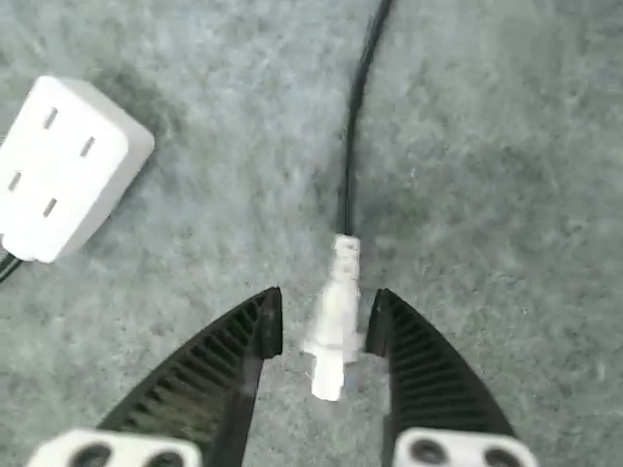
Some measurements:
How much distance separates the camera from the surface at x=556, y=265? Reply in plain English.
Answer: Estimated at 6.3 in.
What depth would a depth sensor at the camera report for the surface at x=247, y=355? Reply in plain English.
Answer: Estimated at 4.1 in.
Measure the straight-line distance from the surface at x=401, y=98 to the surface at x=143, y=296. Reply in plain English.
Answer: It's about 4.5 in.
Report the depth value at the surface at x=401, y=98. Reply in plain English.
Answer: Roughly 5.8 in from the viewpoint.
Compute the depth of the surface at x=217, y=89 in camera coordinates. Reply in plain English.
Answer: Approximately 5.7 in.
